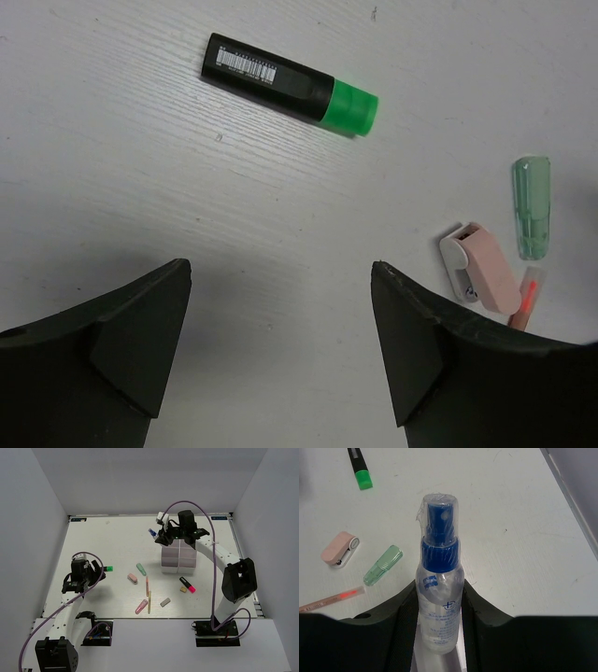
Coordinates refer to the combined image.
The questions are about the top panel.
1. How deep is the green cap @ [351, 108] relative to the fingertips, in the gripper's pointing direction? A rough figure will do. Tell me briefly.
112 mm forward.
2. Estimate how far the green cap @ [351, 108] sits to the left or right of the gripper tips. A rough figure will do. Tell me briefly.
Best guess: 40 mm to the right.
